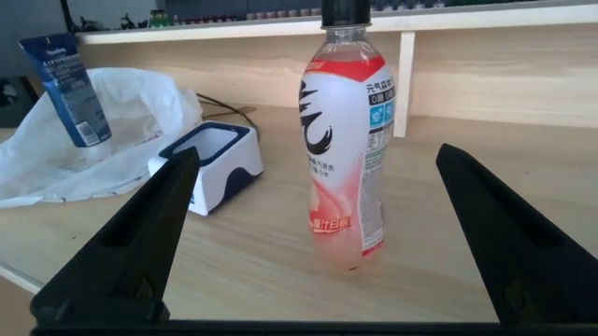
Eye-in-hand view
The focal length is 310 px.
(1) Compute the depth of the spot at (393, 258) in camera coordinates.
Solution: The camera sees the spot at (393, 258) at a depth of 28.7 centimetres.
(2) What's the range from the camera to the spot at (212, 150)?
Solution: From where the picture was taken, the spot at (212, 150) is about 38.1 centimetres away.
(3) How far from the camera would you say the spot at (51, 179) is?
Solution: The range from the camera to the spot at (51, 179) is 47.8 centimetres.
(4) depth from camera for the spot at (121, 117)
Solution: Along the camera's viewing axis, the spot at (121, 117) is 61.7 centimetres out.
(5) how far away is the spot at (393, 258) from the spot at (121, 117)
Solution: Measured in 3D, the distance from the spot at (121, 117) to the spot at (393, 258) is 58.2 centimetres.
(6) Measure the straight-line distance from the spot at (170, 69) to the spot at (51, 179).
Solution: Between the spot at (170, 69) and the spot at (51, 179), the distance is 44.9 centimetres.
